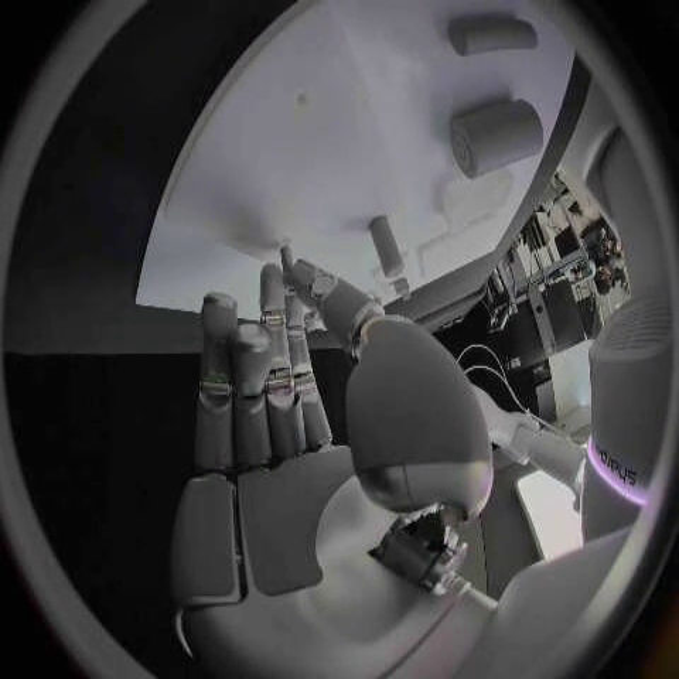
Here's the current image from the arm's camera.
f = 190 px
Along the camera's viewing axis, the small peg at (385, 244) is 13 centimetres out.
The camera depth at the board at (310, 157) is 8 centimetres.
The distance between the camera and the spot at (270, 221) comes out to 11 centimetres.
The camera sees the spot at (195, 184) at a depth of 6 centimetres.
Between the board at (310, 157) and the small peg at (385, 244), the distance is 7 centimetres.
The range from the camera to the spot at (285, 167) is 8 centimetres.
